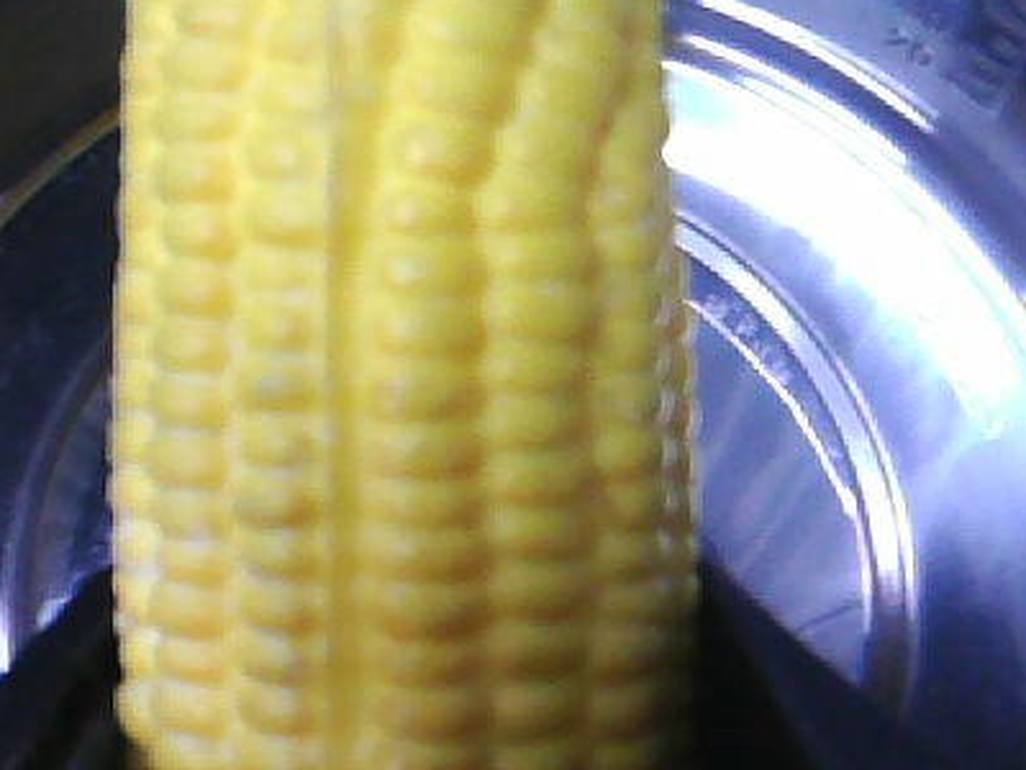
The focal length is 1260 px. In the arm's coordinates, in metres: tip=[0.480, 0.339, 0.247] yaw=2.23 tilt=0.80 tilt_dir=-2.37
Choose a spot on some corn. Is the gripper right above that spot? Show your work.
Corn: at (398, 363)
Going straight down, the gripper lands at: (409, 655)
Gap right in the image ~ 0.004 m
Gap up in the image ~ 0.012 m
Image right, in the arm's axes = (cos(yaw), sin(yaw)) = (cos(2.23), sin(2.23)) = (-0.612, 0.790)
Image up, in the arm's axes = (-sin(yaw), cos(yaw)) = (-0.790, -0.612)
Move = gap right * image right + gap up * image up = 0.004 * (-0.612, 0.790) + 0.012 * (-0.790, -0.612) = (-0.012, -0.004) m
New position = tip + move = (0.480, 0.339) + (-0.012, -0.004) = (0.468, 0.335) m
Distance to move = sqrt((-0.012)**2 + (-0.004)**2) = 0.013 m
Lined up (within 0.02 m)? 0.013 < 0.02, so yes
